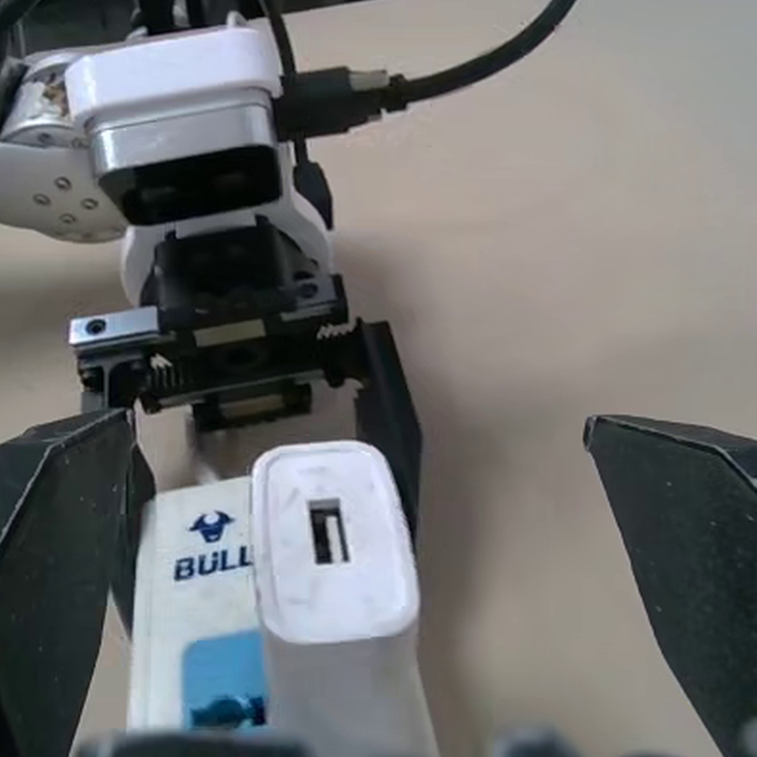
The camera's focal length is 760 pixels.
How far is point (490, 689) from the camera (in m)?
0.178
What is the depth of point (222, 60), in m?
0.166
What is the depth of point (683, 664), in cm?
8.2
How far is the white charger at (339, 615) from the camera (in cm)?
11.6
